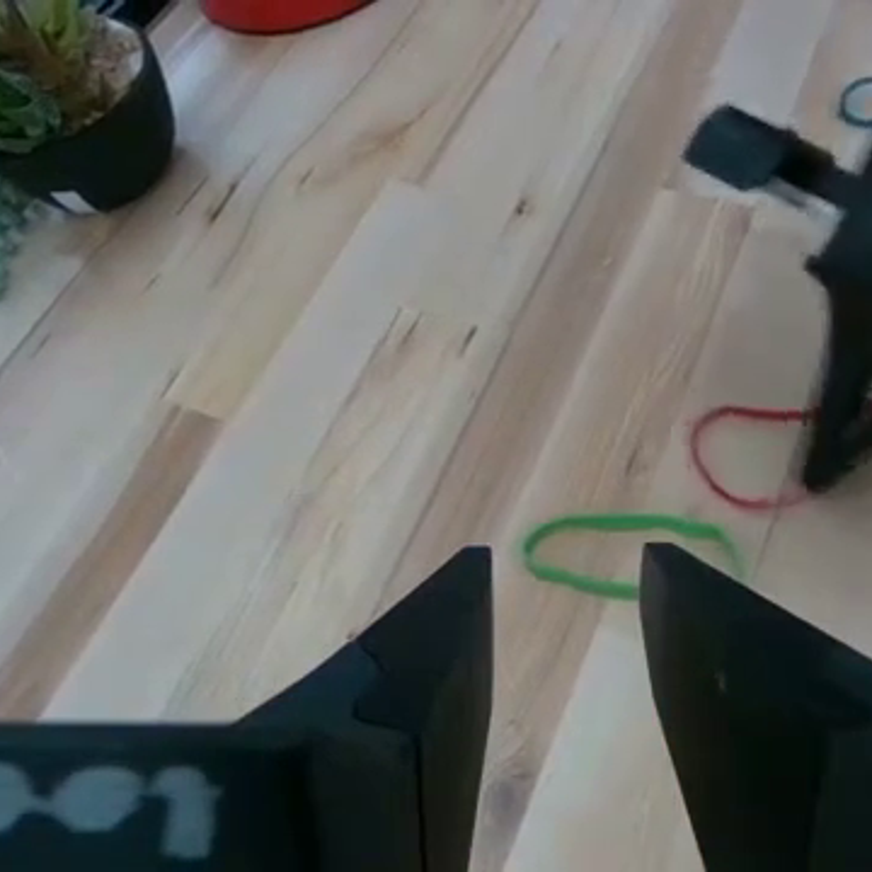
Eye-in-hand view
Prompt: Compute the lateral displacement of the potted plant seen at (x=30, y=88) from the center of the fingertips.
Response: Estimate: 21.6 centimeters to the left.

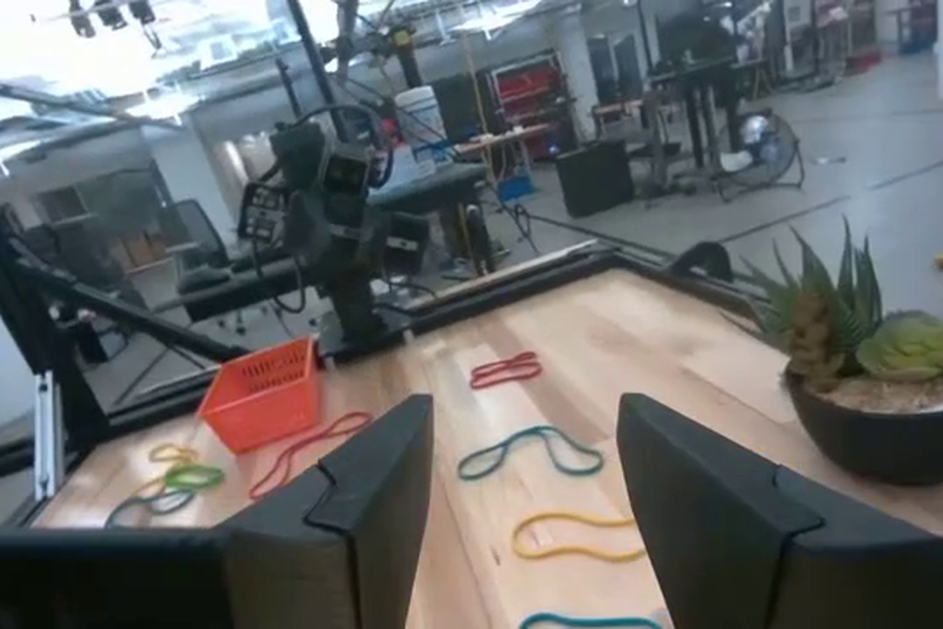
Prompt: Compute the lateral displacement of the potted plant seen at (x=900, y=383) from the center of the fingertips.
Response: Estimate: 20.9 centimeters to the right.

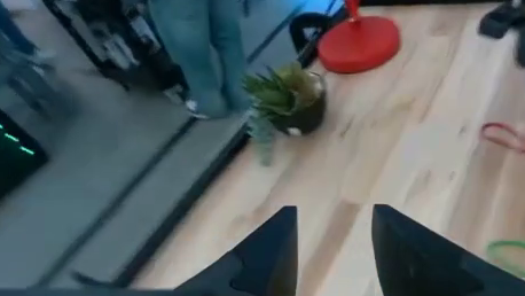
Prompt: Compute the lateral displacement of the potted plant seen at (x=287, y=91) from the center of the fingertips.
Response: Estimate: 3.4 centimeters to the left.

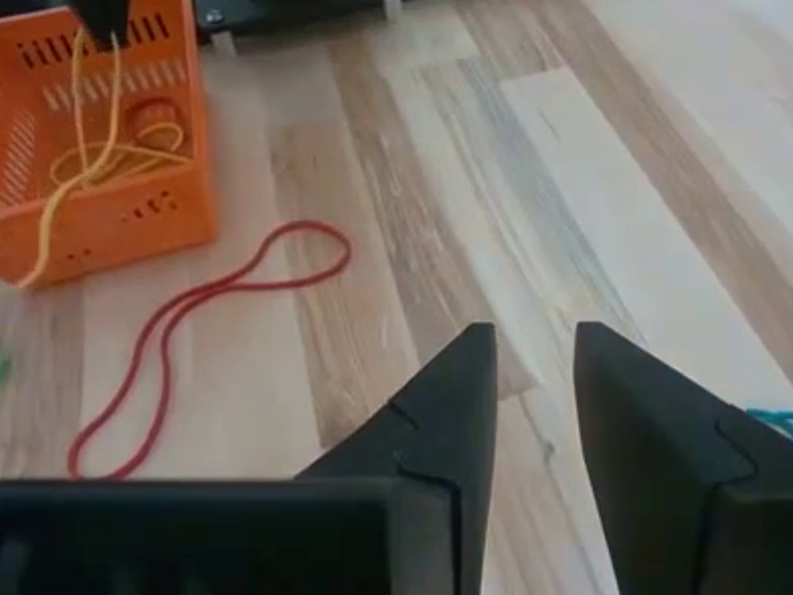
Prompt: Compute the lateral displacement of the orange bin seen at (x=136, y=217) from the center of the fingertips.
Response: Estimate: 15.1 centimeters to the left.

